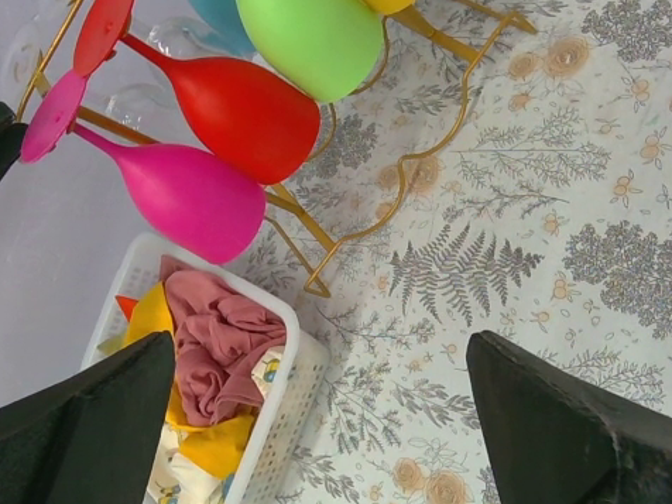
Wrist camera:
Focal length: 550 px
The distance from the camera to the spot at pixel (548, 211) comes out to 0.490 m.
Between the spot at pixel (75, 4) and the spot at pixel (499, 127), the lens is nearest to the spot at pixel (75, 4).
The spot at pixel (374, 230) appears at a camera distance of 0.607 m.
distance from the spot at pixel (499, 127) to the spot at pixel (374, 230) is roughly 0.164 m
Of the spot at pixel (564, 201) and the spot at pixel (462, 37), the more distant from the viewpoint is the spot at pixel (462, 37).
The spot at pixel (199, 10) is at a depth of 0.484 m.
